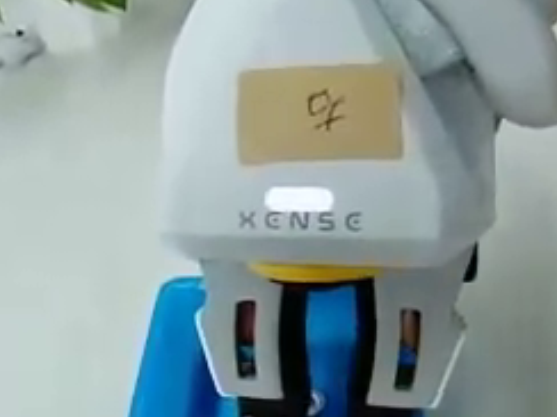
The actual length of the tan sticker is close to 25 millimeters.
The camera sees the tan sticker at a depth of 72 millimeters.
